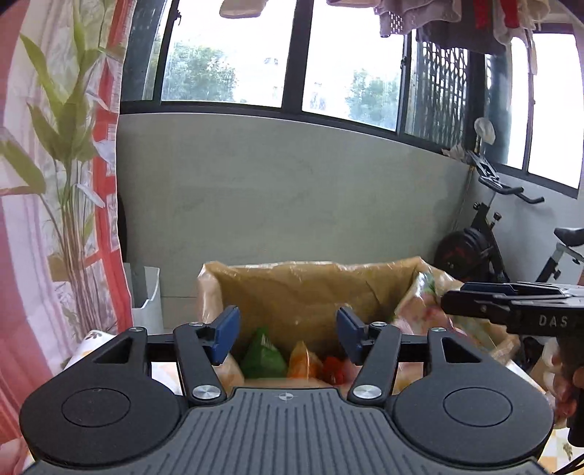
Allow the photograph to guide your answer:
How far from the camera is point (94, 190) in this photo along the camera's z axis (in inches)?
18.75

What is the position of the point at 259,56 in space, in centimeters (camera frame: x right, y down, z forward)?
(-14.8, -103.9, 123.4)

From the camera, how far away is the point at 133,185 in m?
1.16

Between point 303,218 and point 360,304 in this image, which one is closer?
point 360,304

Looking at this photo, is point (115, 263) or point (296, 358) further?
point (115, 263)

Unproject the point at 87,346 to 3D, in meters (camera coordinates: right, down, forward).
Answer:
(-0.370, 0.187, 0.383)

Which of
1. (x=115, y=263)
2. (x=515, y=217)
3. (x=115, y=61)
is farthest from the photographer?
(x=515, y=217)

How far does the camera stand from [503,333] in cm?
19.8

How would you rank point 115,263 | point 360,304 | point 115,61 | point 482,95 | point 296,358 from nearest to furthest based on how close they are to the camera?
point 296,358, point 360,304, point 115,61, point 115,263, point 482,95

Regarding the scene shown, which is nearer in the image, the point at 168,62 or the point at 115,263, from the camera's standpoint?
the point at 115,263

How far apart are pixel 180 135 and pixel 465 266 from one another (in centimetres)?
177.1

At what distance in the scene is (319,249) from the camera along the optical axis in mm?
1569

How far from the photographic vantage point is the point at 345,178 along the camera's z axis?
4.766 feet

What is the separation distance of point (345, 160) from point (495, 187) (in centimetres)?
85.1

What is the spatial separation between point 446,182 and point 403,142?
0.43 m

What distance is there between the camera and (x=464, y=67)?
1567 millimetres

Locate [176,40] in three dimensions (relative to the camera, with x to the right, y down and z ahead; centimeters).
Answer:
(-59.3, -111.3, 107.2)

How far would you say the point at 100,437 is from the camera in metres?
0.04

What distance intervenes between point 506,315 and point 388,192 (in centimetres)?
154.5

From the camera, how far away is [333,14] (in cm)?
119.9

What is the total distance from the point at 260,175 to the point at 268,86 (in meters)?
0.53

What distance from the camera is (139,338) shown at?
84 millimetres

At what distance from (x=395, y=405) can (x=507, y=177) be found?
2.09 meters
